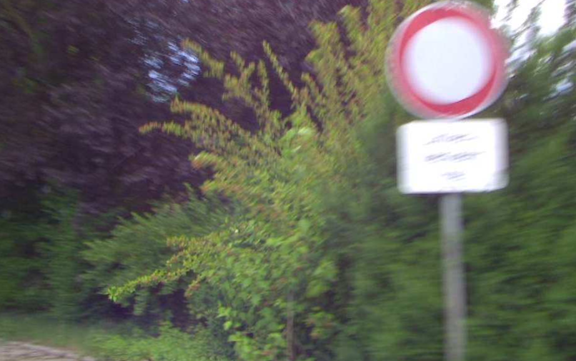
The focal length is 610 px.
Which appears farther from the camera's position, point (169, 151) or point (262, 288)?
point (169, 151)

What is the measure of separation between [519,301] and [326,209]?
1871 millimetres

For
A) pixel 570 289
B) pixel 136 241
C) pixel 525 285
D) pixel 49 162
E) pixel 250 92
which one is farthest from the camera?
pixel 49 162

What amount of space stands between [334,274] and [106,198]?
7.89 m

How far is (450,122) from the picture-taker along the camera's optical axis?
3.26 metres

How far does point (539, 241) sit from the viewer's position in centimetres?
334

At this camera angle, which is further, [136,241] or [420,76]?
[136,241]

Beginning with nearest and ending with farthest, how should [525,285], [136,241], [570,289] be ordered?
[570,289] < [525,285] < [136,241]

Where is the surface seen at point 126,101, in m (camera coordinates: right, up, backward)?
(-3.14, 1.47, -12.02)

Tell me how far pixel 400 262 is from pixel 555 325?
0.85 m

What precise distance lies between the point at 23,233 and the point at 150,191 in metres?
2.85

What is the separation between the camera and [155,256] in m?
9.28

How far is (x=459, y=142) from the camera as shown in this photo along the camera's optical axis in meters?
3.23

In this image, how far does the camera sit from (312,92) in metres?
6.18

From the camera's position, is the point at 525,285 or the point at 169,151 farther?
the point at 169,151

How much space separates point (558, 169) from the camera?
10.9 ft

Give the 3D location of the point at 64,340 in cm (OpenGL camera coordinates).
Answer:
(-374, -257, -993)

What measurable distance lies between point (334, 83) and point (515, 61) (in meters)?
2.66

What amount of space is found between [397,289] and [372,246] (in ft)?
0.91

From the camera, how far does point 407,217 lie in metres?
3.52

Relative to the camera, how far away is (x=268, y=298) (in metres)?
5.37

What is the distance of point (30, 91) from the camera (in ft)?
37.7

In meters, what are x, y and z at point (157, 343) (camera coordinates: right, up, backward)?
(-1.76, -2.11, -8.08)
